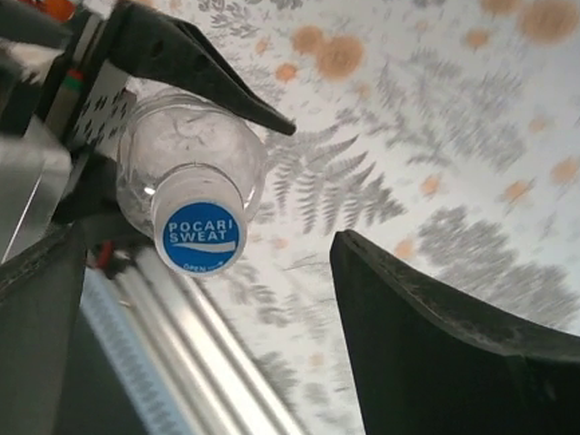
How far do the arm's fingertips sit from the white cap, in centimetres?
~1.5 cm
